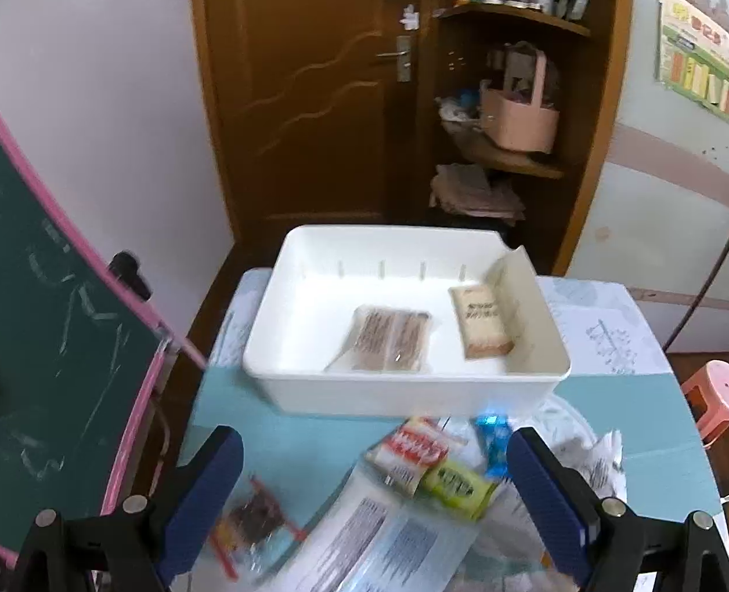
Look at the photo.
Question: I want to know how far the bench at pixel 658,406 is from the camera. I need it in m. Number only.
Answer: 0.340

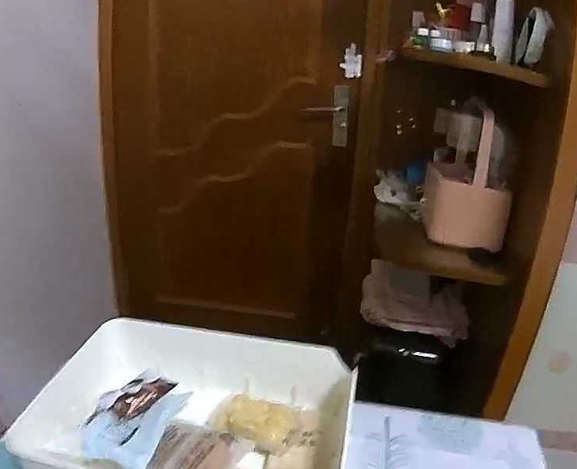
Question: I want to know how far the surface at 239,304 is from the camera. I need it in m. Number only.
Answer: 1.719

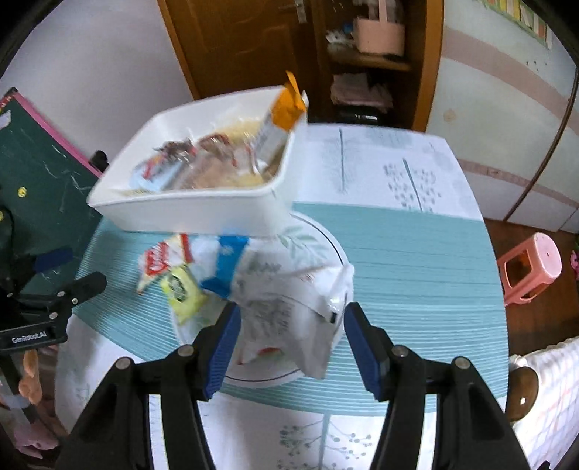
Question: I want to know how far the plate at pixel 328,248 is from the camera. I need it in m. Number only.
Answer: 0.239

